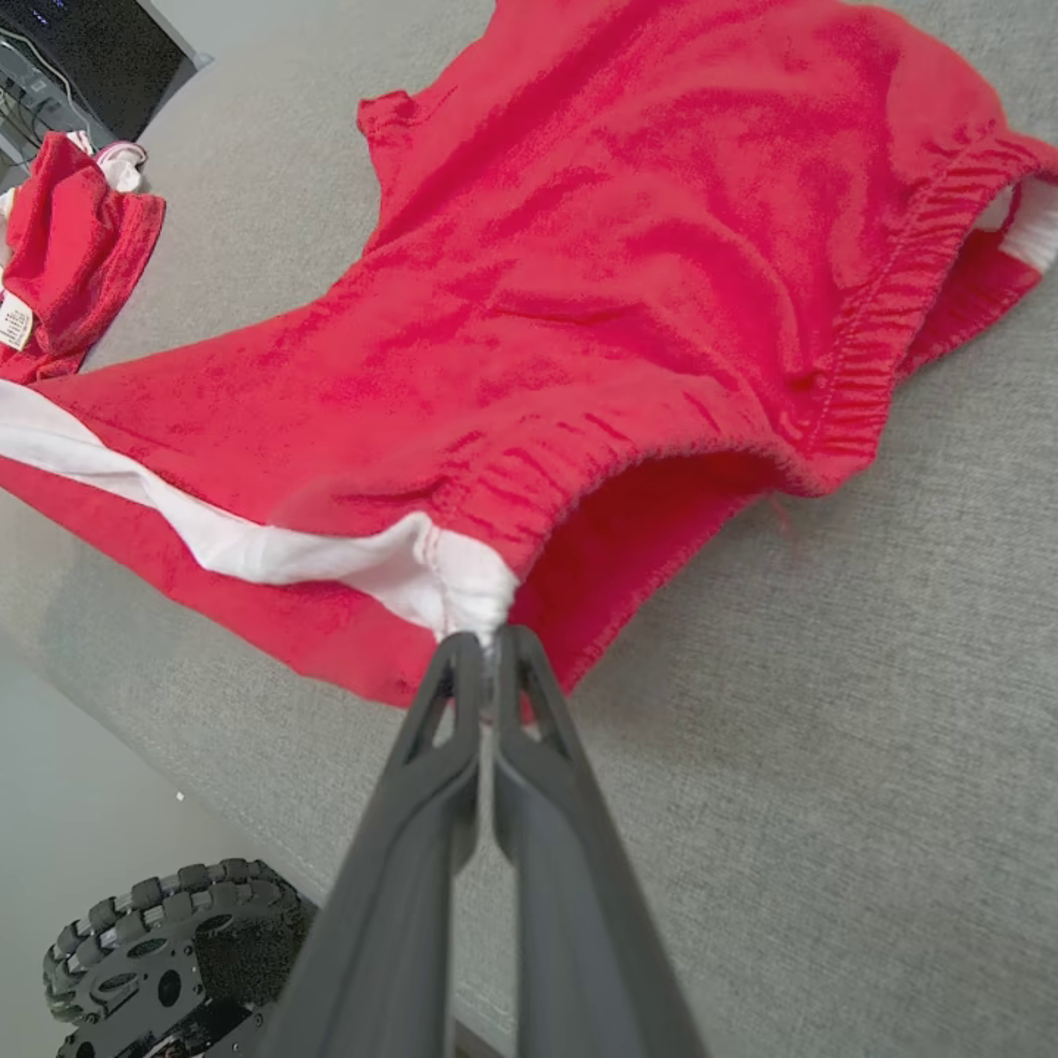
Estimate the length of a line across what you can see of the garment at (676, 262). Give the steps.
Real span ~ 25.7 cm
Endpoints: (132, 571), (989, 85)
Span in the image = sqrt((989 - 132)**2 + (571 - 85)**2) = 985 px
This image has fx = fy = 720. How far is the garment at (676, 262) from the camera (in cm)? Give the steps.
Distance = focal length * real span / span in the image = 720 * 25.7 / 985 = 18.8 cm
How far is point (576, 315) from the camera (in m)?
0.211
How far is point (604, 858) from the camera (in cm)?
6.2
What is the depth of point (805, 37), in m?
0.195
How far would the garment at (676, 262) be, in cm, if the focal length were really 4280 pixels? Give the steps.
Distance = focal length * real span / span in the image = 4280 * 25.7 / 985 = 111.7 cm
